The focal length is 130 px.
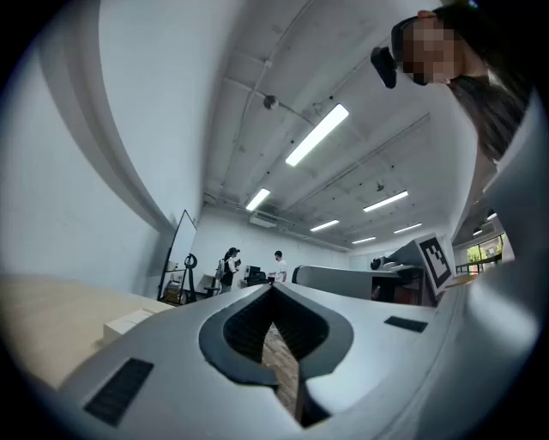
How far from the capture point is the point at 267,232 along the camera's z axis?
510.4cm

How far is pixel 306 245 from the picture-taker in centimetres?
573.7

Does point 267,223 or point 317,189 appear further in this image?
point 267,223

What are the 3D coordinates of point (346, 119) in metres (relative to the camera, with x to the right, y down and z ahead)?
(1.280, -1.653, 1.725)

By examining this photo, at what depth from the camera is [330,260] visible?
6106 mm

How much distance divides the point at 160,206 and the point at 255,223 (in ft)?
12.84

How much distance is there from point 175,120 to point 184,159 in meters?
0.63

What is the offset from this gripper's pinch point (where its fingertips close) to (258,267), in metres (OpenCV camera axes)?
(-0.459, 1.675, 4.099)

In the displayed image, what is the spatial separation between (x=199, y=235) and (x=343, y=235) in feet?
21.31

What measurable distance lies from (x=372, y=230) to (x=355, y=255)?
1.51 metres

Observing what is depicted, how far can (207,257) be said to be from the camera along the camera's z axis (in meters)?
3.84

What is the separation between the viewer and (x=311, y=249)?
5.80 meters

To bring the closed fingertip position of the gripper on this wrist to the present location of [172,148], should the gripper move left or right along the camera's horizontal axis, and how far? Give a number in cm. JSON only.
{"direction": "left", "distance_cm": 94.0}

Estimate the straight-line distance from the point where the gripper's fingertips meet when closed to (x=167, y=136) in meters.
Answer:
1.29

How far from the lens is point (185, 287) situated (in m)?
3.19

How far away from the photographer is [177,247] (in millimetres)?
1637

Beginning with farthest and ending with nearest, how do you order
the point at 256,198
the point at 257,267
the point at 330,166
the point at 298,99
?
the point at 257,267, the point at 256,198, the point at 330,166, the point at 298,99

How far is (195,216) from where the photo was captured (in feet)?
10.96

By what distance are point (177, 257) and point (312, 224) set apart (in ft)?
16.16

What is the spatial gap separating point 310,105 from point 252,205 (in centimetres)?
266.7

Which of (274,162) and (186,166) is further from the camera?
(274,162)

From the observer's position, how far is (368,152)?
2189 mm

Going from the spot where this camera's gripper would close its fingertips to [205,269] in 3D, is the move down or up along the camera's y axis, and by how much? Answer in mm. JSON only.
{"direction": "down", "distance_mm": 1622}

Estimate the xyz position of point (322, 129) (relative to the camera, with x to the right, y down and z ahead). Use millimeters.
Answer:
(699, -1198, 1515)

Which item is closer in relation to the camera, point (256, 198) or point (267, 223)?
point (256, 198)

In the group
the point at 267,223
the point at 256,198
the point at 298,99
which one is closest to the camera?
the point at 298,99

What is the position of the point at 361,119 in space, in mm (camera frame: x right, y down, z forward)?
(1534, -1674, 1641)
